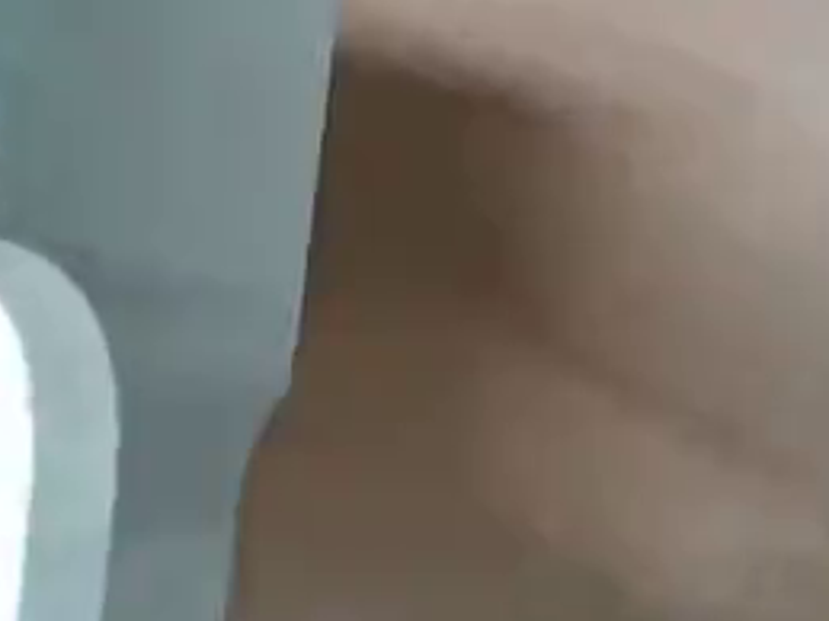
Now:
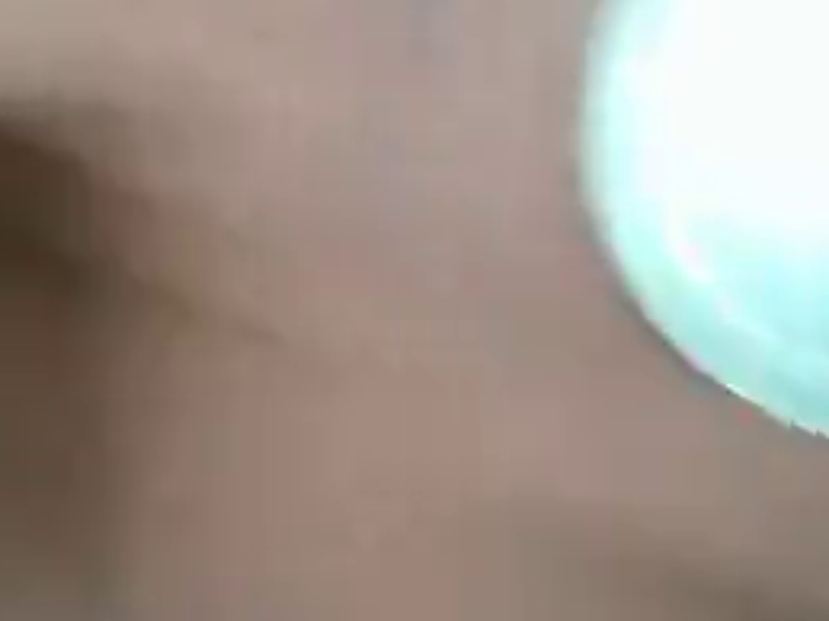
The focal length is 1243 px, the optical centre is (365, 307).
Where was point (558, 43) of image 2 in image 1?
out of view
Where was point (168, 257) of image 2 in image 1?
[745, 329]
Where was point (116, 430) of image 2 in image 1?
[603, 553]
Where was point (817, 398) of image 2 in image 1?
out of view
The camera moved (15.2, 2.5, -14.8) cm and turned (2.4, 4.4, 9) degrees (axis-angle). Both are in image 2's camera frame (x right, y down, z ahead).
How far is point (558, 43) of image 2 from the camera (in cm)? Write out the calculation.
Same point in image 1: out of view, so can't triangulate
Estimated depth ≈ 40.3 cm
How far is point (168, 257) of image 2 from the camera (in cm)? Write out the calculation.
Same point in image 1: (745, 329)
Lens distortion: small
Without the rotation = (745, 329) rotated by (-2.4, -4.4, -9) degrees = (646, 329)
Parallax in x = 646 - 168 = 478 px
Pixels from centre = 646 - 365 = 281 px
Depth = (focal length · move right - pixels from centre · move ahead) / parallax = (1243 · 15.2 - 281 · (-14.8)) / 478 = (18893.6 - (-4158.8)) / 478 = 23052.4 / 478 = 48.2 cm
